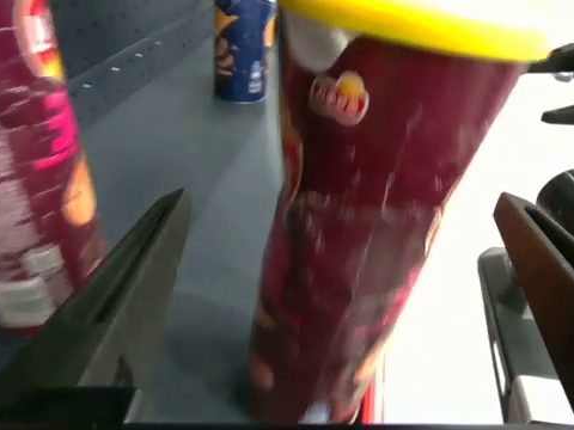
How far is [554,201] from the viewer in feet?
1.475

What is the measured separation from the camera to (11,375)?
70 mm

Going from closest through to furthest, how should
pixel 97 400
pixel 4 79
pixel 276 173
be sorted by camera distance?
pixel 97 400 < pixel 4 79 < pixel 276 173

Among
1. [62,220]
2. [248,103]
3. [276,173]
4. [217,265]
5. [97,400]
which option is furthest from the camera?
[248,103]

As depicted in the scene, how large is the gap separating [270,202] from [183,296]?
120mm

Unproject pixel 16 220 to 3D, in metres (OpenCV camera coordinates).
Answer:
(-0.121, 0.003, 0.186)

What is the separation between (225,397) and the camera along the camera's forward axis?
0.218 m

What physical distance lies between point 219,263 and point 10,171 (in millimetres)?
146

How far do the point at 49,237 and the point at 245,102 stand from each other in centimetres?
32.6

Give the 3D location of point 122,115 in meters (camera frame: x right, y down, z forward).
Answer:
(-0.178, -0.109, 0.447)

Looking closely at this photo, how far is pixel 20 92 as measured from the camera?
15.9 cm

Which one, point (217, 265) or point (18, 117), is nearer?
point (18, 117)

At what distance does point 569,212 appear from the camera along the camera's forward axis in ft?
1.408

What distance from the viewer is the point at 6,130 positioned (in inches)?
6.45

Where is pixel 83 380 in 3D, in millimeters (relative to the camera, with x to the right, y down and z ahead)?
(-34, 28, 69)

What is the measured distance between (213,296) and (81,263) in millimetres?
83

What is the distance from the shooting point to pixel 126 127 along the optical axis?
0.428 metres

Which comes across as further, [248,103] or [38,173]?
[248,103]

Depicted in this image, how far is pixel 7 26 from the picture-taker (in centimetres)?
14.8

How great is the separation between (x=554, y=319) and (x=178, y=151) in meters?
0.364

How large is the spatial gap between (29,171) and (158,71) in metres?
0.397

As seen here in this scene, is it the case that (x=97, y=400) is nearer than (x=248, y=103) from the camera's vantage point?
Yes

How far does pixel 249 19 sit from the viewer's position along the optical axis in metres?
0.425
